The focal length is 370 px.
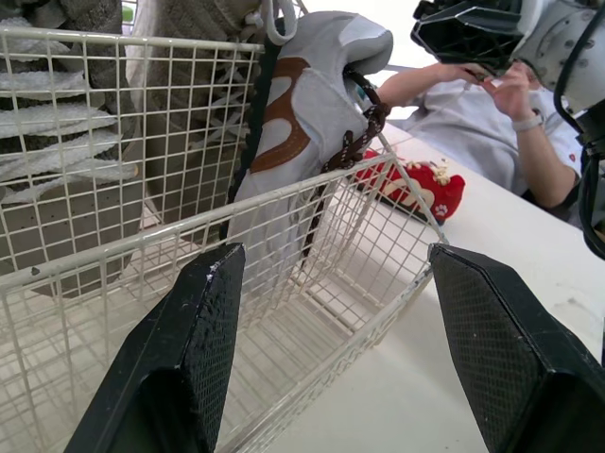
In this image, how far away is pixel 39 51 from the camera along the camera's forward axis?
14.1 centimetres

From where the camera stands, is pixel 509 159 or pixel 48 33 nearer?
pixel 48 33

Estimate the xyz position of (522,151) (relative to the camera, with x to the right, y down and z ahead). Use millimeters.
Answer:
(532, -175, 906)

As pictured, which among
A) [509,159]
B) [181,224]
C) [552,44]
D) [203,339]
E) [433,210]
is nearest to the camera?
[203,339]

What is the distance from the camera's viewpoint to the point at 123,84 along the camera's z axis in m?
0.175

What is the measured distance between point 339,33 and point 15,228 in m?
0.183

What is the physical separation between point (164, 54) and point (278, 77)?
5.8 centimetres

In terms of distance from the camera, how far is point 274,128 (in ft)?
0.641

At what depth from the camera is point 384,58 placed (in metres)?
0.202

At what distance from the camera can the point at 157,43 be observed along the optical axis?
0.546 feet

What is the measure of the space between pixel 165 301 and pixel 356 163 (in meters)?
0.163

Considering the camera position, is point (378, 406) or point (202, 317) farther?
point (378, 406)

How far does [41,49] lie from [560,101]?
0.311 metres

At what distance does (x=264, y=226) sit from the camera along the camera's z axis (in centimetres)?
20.1

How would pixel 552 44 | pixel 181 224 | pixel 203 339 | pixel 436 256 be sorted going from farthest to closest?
pixel 552 44 > pixel 181 224 > pixel 436 256 > pixel 203 339

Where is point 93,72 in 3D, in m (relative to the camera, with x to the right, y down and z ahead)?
(-0.093, -0.066, 0.161)

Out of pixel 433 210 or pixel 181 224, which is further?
pixel 433 210

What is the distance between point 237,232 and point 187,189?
0.235ft

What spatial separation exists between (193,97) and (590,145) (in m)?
0.269

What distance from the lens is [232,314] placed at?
85 mm

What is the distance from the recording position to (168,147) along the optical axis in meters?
0.226

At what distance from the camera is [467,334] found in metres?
0.080

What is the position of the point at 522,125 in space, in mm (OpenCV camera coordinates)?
(511, -230, 870)
